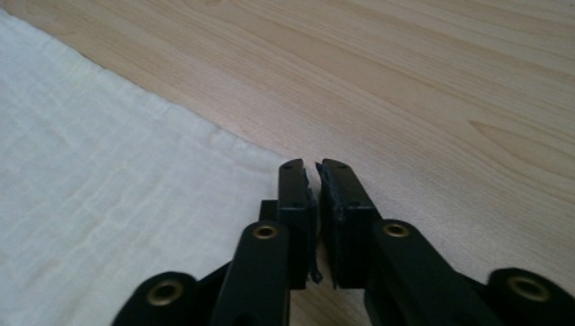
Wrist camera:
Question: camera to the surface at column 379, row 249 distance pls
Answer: 63 mm

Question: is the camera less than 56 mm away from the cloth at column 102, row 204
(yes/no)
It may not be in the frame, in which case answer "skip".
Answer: no

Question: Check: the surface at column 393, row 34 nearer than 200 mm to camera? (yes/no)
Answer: yes

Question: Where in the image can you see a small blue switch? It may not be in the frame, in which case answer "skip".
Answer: skip

